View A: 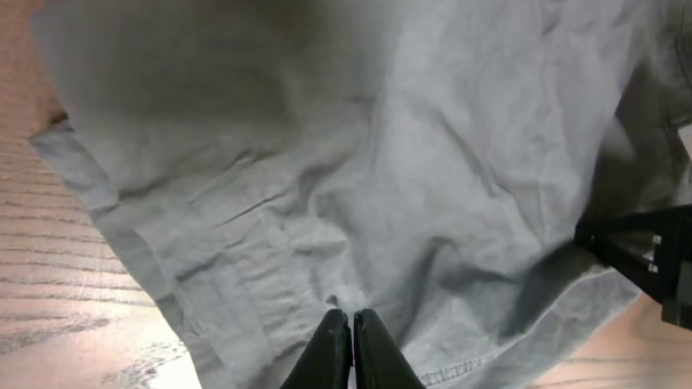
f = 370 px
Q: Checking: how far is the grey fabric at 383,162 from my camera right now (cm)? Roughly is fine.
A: 24 cm
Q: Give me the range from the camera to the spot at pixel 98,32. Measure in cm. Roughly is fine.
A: 17 cm
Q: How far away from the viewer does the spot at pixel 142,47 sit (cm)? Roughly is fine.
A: 18 cm
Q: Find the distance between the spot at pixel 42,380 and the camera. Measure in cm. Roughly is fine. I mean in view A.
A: 18 cm
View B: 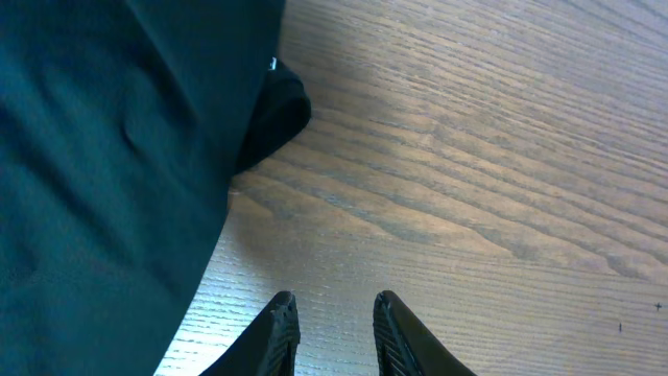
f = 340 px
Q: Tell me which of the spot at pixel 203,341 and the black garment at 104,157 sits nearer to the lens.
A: The black garment at 104,157
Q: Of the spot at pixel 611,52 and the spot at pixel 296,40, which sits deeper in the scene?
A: The spot at pixel 611,52
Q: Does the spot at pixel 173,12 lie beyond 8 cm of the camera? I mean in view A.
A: Yes
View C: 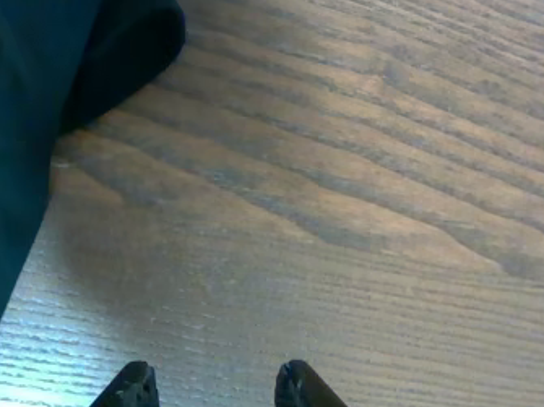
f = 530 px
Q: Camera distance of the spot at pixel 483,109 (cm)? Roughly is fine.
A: 24 cm
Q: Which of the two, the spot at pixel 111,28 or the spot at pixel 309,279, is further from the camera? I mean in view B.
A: The spot at pixel 309,279
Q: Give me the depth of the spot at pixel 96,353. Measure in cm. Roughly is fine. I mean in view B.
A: 16 cm
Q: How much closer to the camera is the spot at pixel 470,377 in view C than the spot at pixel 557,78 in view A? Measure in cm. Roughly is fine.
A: 6 cm
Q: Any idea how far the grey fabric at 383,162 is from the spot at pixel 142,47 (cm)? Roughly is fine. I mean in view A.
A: 14 cm
